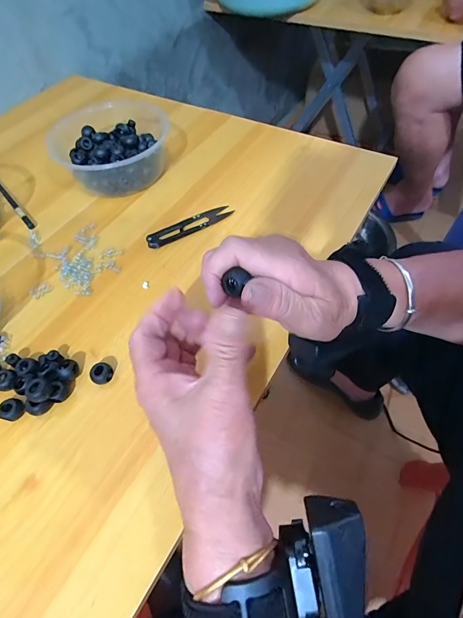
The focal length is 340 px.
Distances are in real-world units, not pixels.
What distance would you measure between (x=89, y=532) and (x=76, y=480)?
1.40 inches

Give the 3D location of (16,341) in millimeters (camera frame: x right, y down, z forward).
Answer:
(-193, 29, 308)

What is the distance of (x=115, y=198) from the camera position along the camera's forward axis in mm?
409

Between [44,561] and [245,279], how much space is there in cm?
22.0

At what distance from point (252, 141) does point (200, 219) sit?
0.166 metres

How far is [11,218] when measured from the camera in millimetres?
397

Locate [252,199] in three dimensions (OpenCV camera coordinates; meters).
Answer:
(0.024, -0.127, 0.398)

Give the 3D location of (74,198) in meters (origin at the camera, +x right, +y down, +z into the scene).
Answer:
(-0.188, -0.132, 0.409)

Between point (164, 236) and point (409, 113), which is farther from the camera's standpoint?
point (409, 113)

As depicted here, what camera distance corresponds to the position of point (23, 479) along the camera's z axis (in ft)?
0.802

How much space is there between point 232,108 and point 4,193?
82.8cm

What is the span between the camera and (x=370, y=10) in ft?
2.106

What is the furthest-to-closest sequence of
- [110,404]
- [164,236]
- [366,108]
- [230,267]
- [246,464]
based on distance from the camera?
[366,108]
[164,236]
[110,404]
[230,267]
[246,464]

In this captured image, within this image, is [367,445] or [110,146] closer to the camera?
[110,146]

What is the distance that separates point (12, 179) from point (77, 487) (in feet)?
1.280

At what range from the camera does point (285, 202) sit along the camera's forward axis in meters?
0.397

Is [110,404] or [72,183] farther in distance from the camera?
[72,183]

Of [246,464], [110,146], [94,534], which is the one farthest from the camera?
[110,146]

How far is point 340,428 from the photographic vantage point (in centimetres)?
71.5

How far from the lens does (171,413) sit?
6.92 inches

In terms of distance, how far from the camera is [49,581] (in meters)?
0.213

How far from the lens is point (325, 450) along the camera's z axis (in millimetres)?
702

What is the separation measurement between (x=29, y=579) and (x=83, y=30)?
2.454ft
